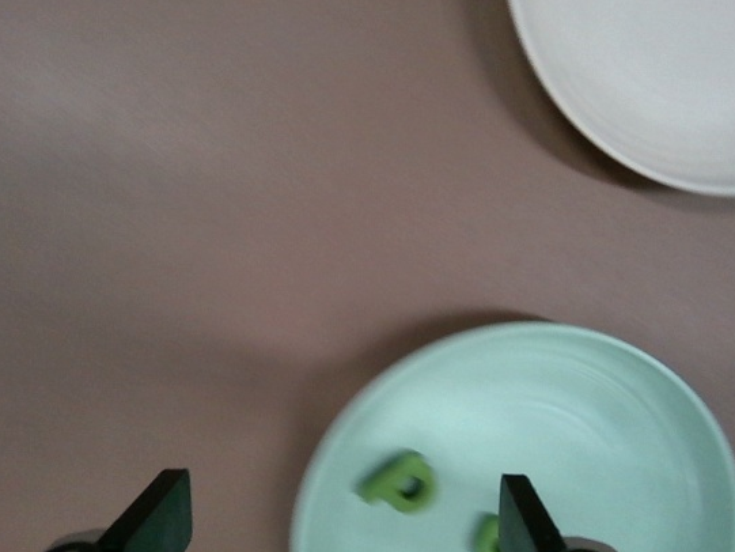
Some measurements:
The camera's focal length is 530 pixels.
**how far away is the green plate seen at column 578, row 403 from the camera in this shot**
Looks like 23.6 centimetres.

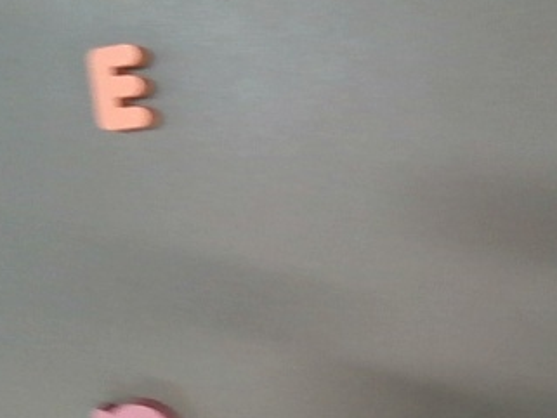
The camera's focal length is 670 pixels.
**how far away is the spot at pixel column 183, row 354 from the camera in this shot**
Looks like 28.1 centimetres.

